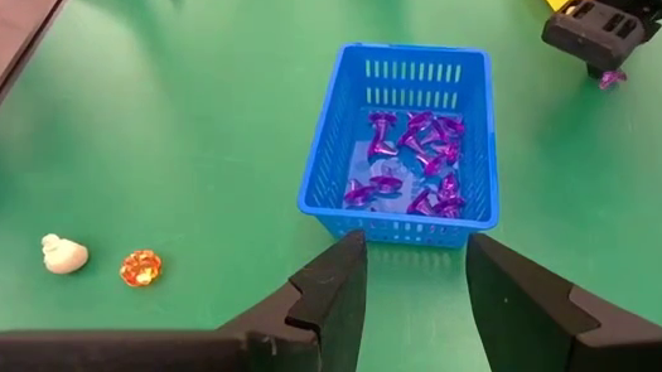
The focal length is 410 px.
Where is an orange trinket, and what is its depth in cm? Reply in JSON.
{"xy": [140, 267], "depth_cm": 26.0}
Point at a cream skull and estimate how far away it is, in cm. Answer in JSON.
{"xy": [64, 254], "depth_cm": 25.9}
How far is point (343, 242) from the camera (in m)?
0.098
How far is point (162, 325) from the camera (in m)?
0.242
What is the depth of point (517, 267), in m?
0.081
